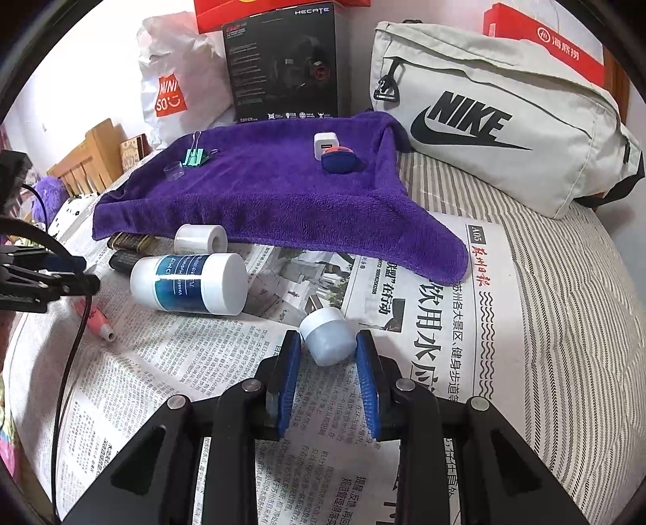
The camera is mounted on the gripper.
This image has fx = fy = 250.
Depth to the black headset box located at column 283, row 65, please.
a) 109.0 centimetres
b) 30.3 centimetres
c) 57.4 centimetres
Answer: b)
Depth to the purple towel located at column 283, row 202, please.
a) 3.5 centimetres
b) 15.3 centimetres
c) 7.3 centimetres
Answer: b)
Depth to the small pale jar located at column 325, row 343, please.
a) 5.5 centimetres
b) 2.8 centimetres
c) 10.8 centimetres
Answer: c)
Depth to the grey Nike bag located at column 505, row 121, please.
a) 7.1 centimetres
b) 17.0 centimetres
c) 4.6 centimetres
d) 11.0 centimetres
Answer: b)
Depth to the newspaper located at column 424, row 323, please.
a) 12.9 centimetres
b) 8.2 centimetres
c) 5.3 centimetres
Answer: a)
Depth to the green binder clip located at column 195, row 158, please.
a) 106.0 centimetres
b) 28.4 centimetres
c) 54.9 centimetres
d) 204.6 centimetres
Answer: b)
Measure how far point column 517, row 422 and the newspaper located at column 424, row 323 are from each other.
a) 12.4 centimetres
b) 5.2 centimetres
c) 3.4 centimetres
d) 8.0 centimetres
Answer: d)
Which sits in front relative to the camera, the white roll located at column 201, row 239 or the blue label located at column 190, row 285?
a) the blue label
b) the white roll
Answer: a)
